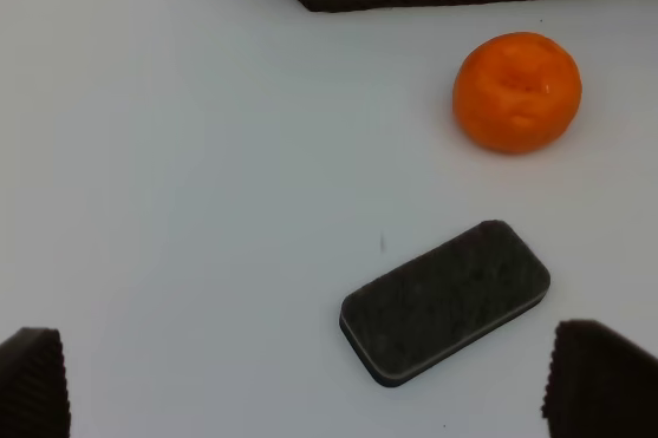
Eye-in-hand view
- gripper opening for the orange at column 516, row 92: 74mm.
- camera-to-eraser at column 444, row 301 distance: 378mm.
- distance camera to the orange at column 516, row 92: 420mm.
